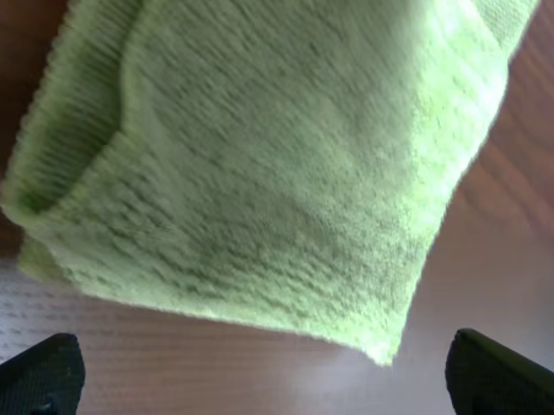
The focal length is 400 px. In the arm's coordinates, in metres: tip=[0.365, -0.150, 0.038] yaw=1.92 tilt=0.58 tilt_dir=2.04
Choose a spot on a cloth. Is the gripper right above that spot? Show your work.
Cloth: pixel (256, 124)
Where the gripper would land: (228, 322)
Offset right in the picture ≈ 0.020 m
Offset up in the picture ≈ 0.048 m
Picture right, in the arm's axes = (cos(yaw), sin(yaw)) = (cos(1.92), sin(1.92)) = (-0.342, 0.940)
Picture up, in the arm's axes = (-sin(yaw), cos(yaw)) = (-0.940, -0.342)
Move = offset right · picture right + offset up · picture up = 0.020 · (-0.342, 0.940) + 0.048 · (-0.940, -0.342) = (-0.052, 0.002) m
Goal = tip + move = (0.365, -0.150) + (-0.052, 0.002) = (0.313, -0.148) m
Length of the move = √((-0.052)² + 0.002²) = 0.052 m
Lined up (within 0.02 m)? 0.052 ≥ 0.02, so no
